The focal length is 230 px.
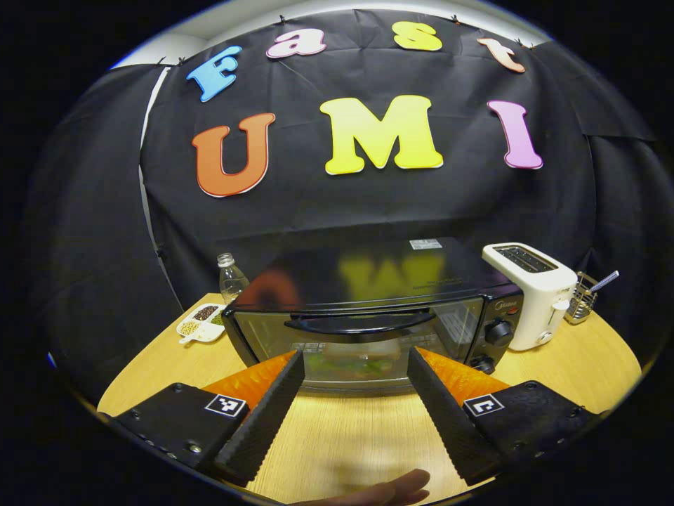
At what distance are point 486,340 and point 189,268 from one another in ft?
2.969

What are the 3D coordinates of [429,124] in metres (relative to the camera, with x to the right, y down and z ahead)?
(0.255, -0.430, 0.510)

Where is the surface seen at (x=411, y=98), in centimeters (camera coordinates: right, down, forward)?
(20.6, -53.0, 49.0)

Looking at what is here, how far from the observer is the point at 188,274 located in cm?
72.9

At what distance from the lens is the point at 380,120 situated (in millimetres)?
539

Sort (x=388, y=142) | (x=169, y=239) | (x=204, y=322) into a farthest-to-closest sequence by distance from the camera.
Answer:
(x=169, y=239), (x=388, y=142), (x=204, y=322)

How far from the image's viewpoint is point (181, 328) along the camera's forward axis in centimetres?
44.1

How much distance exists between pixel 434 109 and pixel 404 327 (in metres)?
0.680

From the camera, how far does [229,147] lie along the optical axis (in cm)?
59.7

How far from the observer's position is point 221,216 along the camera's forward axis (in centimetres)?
65.5

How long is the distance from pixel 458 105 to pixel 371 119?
287mm

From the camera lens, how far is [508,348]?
0.902ft

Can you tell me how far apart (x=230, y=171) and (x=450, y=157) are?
668mm

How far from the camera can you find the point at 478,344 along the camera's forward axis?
0.634 ft

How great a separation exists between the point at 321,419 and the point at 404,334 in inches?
8.16

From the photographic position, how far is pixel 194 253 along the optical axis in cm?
70.4

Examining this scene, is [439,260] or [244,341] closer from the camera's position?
[244,341]

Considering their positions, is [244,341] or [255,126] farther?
[255,126]

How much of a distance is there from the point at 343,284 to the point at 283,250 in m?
0.456

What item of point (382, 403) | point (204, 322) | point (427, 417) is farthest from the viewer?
point (204, 322)

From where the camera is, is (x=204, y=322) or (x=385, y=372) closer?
(x=385, y=372)

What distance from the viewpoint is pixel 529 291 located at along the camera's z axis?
226mm

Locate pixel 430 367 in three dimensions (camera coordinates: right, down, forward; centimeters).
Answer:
(5.1, 7.4, 10.4)
